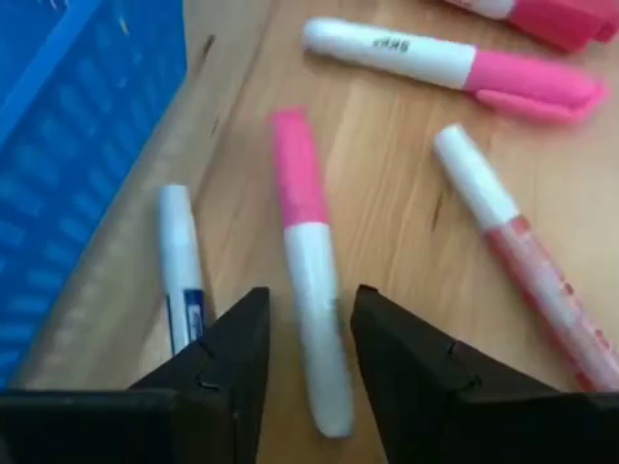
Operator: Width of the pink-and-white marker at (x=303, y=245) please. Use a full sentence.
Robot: To fit around the pink-and-white marker at (x=303, y=245), the fingers should spread 0.4 inches.
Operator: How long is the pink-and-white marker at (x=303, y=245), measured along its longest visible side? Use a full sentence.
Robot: Judging from the image, the pink-and-white marker at (x=303, y=245) is about 3.3 inches long.
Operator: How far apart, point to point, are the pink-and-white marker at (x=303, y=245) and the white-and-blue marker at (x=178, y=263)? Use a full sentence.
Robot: The pink-and-white marker at (x=303, y=245) and the white-and-blue marker at (x=178, y=263) are 1.2 inches apart.
